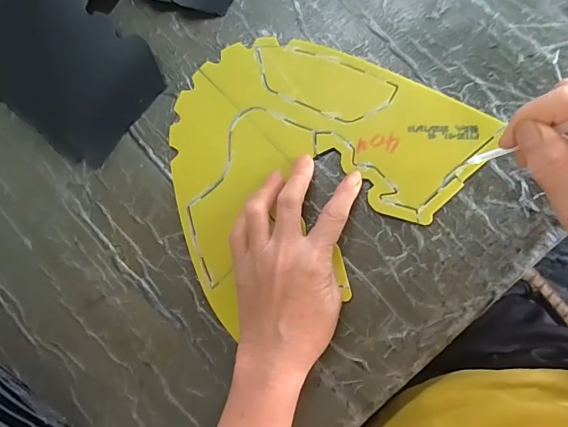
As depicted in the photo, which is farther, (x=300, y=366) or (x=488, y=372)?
(x=488, y=372)

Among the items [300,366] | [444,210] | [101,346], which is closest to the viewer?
[300,366]

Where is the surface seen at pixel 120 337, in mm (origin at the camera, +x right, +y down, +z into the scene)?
(-135, 103, 344)

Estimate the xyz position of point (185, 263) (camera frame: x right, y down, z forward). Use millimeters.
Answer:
(-81, 41, 342)

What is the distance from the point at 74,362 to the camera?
349mm

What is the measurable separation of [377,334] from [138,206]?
22.0 centimetres

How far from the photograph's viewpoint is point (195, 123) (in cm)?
34.7

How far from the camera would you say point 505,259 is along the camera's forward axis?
30.1 centimetres

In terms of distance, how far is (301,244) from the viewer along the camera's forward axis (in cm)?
28.6

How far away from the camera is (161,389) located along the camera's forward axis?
13.18 inches

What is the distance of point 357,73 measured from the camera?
0.329 m

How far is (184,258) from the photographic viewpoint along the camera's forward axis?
0.341m

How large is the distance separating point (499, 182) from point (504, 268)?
6.3 centimetres

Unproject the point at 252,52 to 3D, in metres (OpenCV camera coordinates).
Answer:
(-0.026, -0.133, 0.343)

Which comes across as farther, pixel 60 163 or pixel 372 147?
pixel 60 163

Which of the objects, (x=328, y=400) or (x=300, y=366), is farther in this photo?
(x=328, y=400)

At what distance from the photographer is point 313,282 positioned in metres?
0.283

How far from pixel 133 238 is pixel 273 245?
135 mm

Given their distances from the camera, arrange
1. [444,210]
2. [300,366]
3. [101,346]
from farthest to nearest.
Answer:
1. [101,346]
2. [444,210]
3. [300,366]

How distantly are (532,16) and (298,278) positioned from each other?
0.857ft

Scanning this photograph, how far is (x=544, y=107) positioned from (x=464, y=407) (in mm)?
227

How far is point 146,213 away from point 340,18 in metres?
0.227

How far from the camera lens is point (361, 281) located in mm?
319
